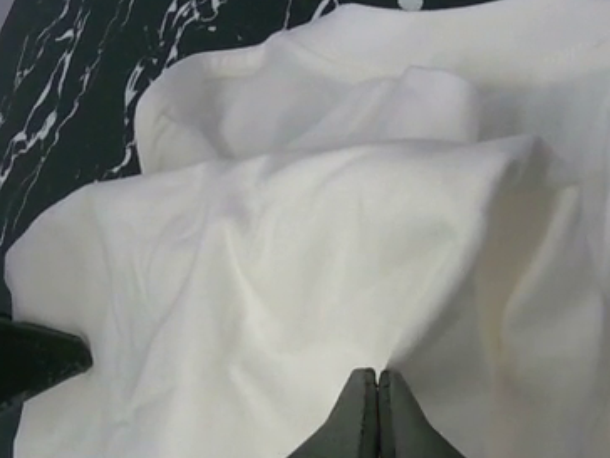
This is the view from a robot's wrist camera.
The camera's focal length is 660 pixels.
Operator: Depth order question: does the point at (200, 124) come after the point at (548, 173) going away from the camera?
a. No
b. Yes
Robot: b
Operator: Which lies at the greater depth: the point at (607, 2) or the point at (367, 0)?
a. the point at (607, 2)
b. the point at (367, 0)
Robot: b
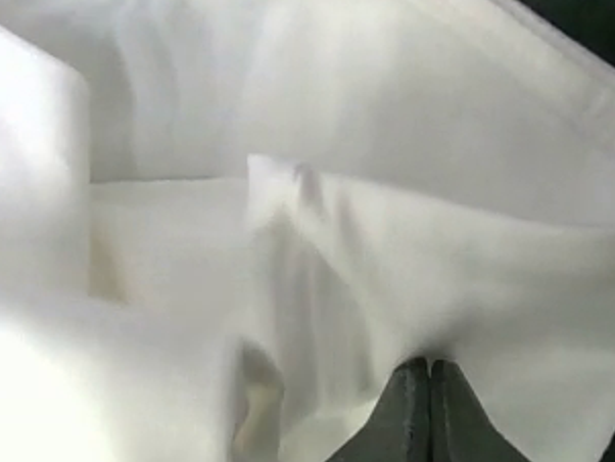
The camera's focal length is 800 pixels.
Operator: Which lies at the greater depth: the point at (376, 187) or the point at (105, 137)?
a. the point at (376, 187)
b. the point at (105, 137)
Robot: b
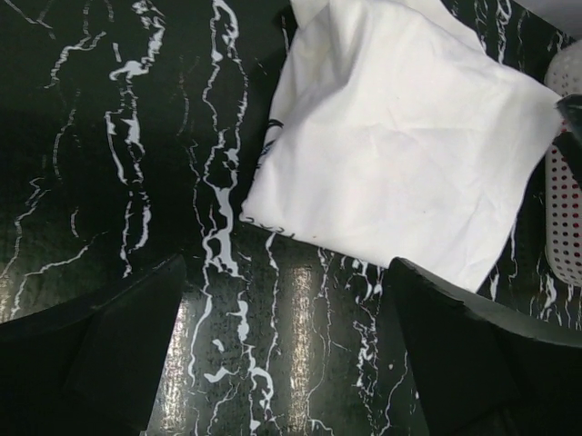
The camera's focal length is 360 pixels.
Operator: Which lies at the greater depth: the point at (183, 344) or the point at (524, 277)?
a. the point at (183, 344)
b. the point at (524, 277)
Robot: b
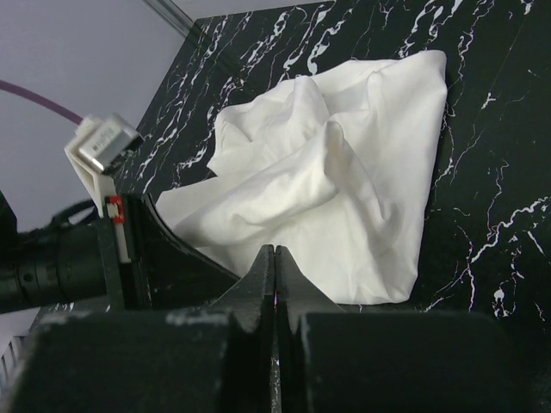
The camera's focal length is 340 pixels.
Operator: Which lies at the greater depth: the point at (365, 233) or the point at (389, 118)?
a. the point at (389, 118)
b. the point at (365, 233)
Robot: a
